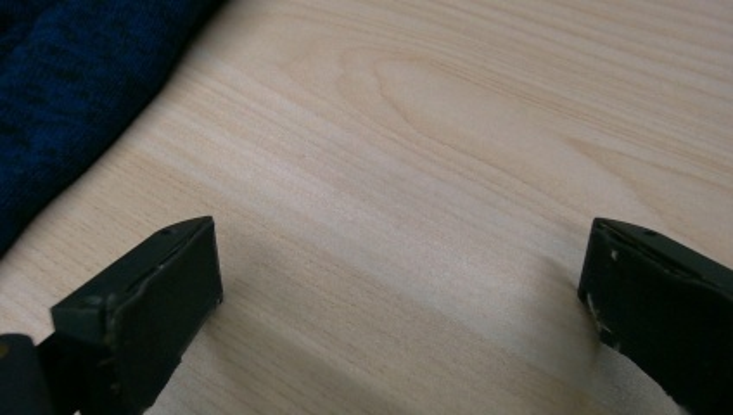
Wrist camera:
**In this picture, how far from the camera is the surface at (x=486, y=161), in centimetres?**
11.9 centimetres.

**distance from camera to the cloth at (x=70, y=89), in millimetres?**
122 millimetres.

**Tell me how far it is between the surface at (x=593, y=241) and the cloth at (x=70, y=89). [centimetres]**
15.8 centimetres.

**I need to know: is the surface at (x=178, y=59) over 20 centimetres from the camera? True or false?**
False.

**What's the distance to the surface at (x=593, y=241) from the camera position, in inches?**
3.2 inches.

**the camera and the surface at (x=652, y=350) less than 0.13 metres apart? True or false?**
True.

